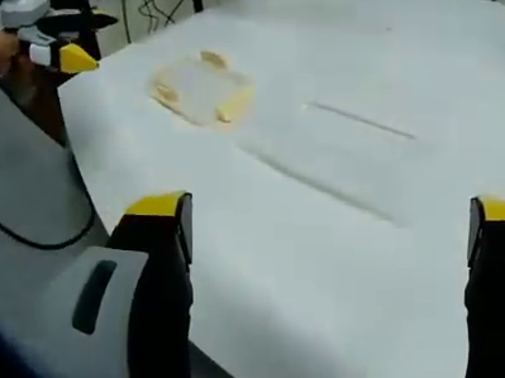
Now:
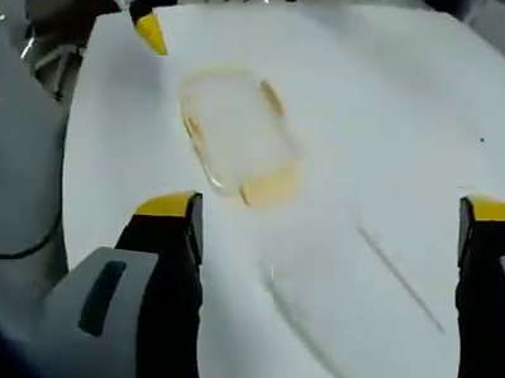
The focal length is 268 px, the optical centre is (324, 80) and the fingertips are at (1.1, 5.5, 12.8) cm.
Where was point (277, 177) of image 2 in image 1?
[238, 98]
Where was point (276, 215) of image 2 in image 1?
[247, 118]
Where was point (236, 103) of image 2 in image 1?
[189, 75]
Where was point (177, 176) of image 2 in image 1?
[169, 134]
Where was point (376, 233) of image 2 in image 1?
[331, 103]
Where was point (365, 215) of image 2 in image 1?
[318, 96]
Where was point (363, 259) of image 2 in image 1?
[327, 120]
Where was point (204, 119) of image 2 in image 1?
[172, 87]
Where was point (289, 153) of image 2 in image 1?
[240, 85]
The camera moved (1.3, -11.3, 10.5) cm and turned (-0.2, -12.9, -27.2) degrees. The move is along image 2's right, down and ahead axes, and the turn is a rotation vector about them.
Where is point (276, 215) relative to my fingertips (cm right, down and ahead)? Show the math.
Match in image 1: (247, 118)
Lens distortion: too large to triangulate
Estimated depth ≈ 23.0 cm
Right of the camera ≈ -4.5 cm
Down from the camera ≈ 12.9 cm
From the fingertips = (right, down, depth) - fingertips = (-4.5, 12.9, 23.0) - (1.1, 5.5, 12.8) = (-5.6, 7.4, 10.2) cm
Between the fingers? no
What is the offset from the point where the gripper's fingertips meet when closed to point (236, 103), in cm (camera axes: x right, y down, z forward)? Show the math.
Match in image 1: (189, 75)
Lens distortion: too large to triangulate
Estimated depth ≈ 33.1 cm
Right of the camera ≈ -11.3 cm
Down from the camera ≈ 2.9 cm
From the fingertips = (right, down, depth) - fingertips = (-11.3, 2.9, 33.1) - (1.1, 5.5, 12.8) = (-12.4, -2.6, 20.3) cm
Between the fingers? no
